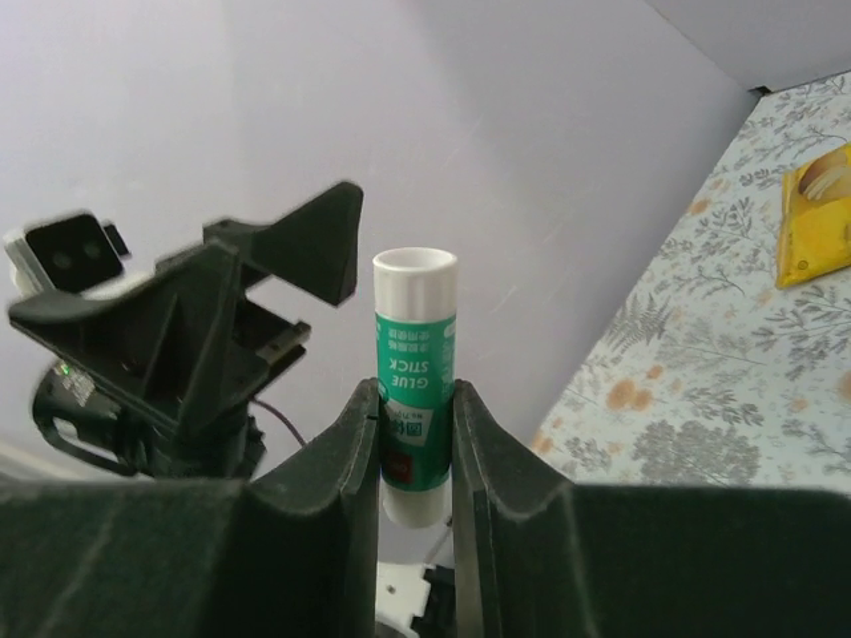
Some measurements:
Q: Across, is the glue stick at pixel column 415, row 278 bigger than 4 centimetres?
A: no
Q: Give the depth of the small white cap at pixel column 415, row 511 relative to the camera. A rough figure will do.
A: ~13 centimetres
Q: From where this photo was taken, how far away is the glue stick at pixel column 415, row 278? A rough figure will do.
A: ~11 centimetres
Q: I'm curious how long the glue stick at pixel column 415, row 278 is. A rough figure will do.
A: ~7 centimetres
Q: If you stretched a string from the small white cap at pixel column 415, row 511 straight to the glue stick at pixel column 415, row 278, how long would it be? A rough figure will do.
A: ~6 centimetres
